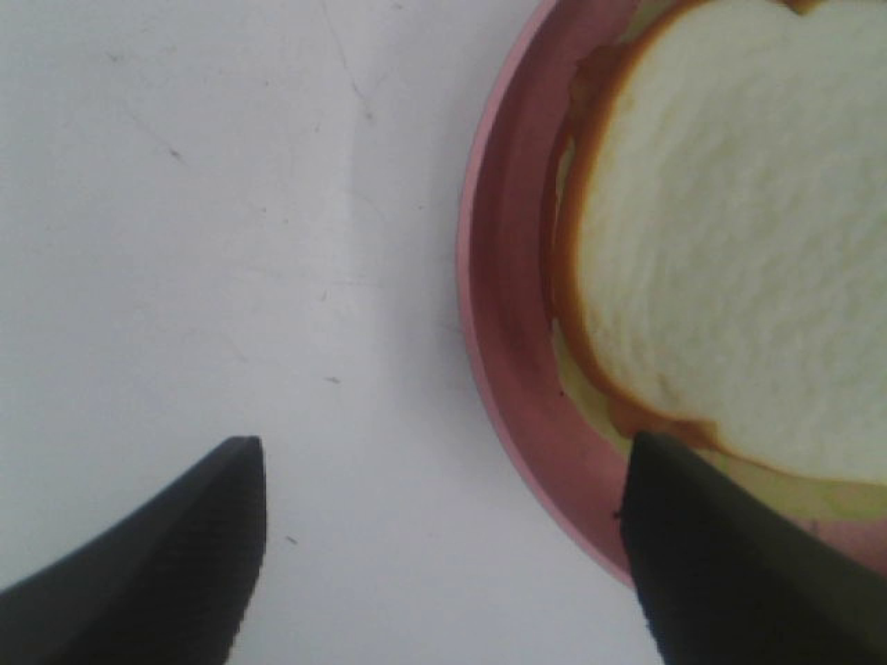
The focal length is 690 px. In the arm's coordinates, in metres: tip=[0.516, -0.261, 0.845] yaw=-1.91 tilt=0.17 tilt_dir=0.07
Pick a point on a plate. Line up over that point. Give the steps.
Plate: pixel (505, 347)
Spot straight below the gripper: (457, 342)
Offset right in the image ~ 0.014 m
Offset up in the image ~ 0.004 m
Image right, in the arm's axes = (cos(yaw), sin(yaw)) = (cos(-1.91), sin(-1.91)) = (-0.333, -0.943)
Image up, in the arm's axes = (-sin(yaw), cos(yaw)) = (0.943, -0.333)
Move = offset right * image right + offset up * image up = 0.014 * (-0.333, -0.943) + 0.004 * (0.943, -0.333) = (-0.001, -0.015) m
Target = tip + move = (0.516, -0.261) + (-0.001, -0.015) = (0.515, -0.276) m
Distance to move = sqrt((-0.001)**2 + (-0.015)**2) = 0.015 m
Lined up before moving (within 0.02 m)? 0.015 < 0.02, so yes
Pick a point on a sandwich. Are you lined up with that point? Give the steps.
Sandwich: pixel (749, 236)
Spot straight below the gripper: (457, 342)
Offset right in the image ~ 0.063 m
Offset up in the image ~ 0.040 m
Image right, in the arm's axes = (cos(yaw), sin(yaw)) = (cos(-1.91), sin(-1.91)) = (-0.333, -0.943)
Image up, in the arm's axes = (-sin(yaw), cos(yaw)) = (0.943, -0.333)
Move = offset right * image right + offset up * image up = 0.063 * (-0.333, -0.943) + 0.040 * (0.943, -0.333) = (0.017, -0.073) m
Target = tip + move = (0.516, -0.261) + (0.017, -0.073) = (0.533, -0.334) m
Distance to move = sqrt(0.017**2 + (-0.073)**2) = 0.075 m
Lined up (within 0.02 m)? 0.075 >= 0.02, so no
